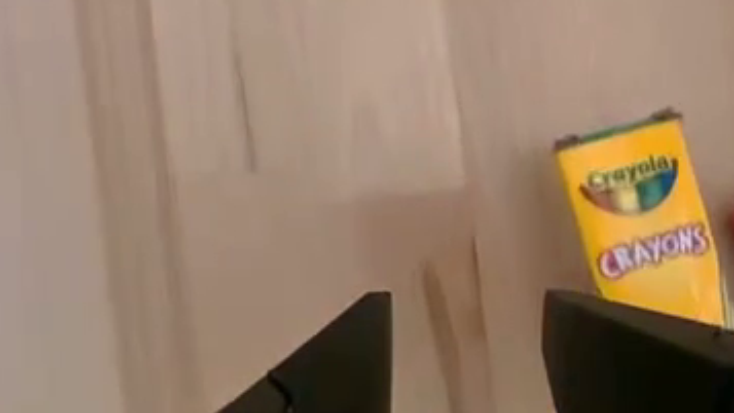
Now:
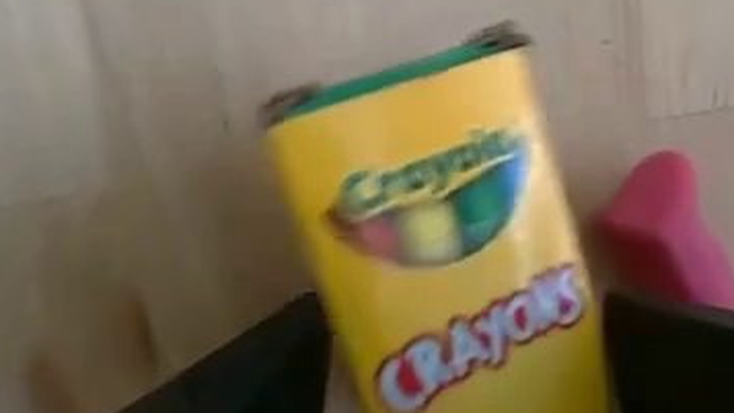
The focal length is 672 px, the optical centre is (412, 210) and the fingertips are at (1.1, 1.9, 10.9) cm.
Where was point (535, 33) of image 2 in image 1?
[684, 111]
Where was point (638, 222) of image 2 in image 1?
out of view
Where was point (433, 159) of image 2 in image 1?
[629, 167]
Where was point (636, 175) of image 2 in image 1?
out of view
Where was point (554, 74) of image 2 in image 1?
[695, 134]
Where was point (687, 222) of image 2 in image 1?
out of view
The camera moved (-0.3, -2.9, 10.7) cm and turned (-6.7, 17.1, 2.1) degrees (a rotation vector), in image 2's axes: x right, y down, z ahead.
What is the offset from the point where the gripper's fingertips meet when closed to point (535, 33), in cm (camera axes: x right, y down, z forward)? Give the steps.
Match in image 1: (684, 111)
Lens distortion: small
Corrected for the turn = (684, 111) rotated by (6.7, -17.1, -2.1) degrees = (469, 32)
Disparity in x = 469 - 535 = -66 px
Pixels from centre = 469 - 412 = 57 px
Depth = (focal length * move right - pixels from centre * move ahead) / disparity = (672 * (-0.3) - 57 * 10.7) / (-66) = (-201.6 - 609.9) / (-66) = -811.5 / (-66) = 12.3 cm
Right of the camera = (x - centre x) * depth / focal length = (535 - 412) * 12.3 / 672 = 2.3 cm
Down from the camera = (y - centre y) * depth / focal length = (33 - 210) * 12.3 / 672 = -3.2 cm
From the fingertips = (right, down, depth) - fingertips = (2.3, -3.2, 12.3) - (1.1, 1.9, 10.9) = (1.2, -5.1, 1.4) cm
If I closed now, would that point be between the fingertips? no
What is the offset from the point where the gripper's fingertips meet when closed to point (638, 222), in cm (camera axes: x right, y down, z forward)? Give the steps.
Match in image 1: out of view, so can't triangulate
Depth ~ 11.7 cm
Right of the camera = (x - centre x) * depth / focal length = (638 - 412) * 11.7 / 672 = 3.9 cm
Down from the camera = (y - centre y) * depth / focal length = (222 - 210) * 11.7 / 672 = 0.2 cm
From the fingertips = (right, down, depth) - fingertips = (3.9, 0.2, 11.7) - (1.1, 1.9, 10.9) = (2.8, -1.7, 0.8) cm
If I closed now, would that point be between the fingertips? maybe
